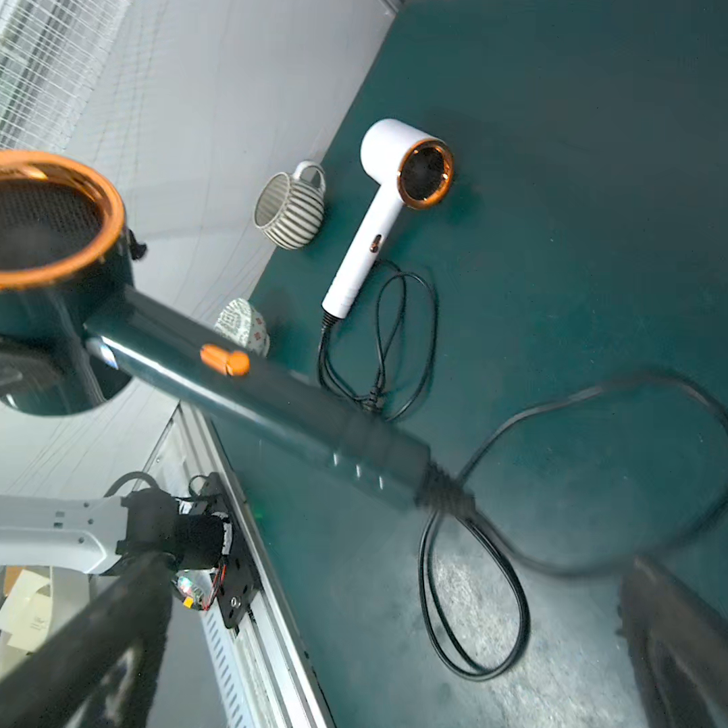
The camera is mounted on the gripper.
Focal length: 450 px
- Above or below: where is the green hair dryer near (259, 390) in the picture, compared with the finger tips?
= above
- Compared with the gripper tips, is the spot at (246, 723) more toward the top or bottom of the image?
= bottom
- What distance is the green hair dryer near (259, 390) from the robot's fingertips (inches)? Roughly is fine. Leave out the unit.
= 4
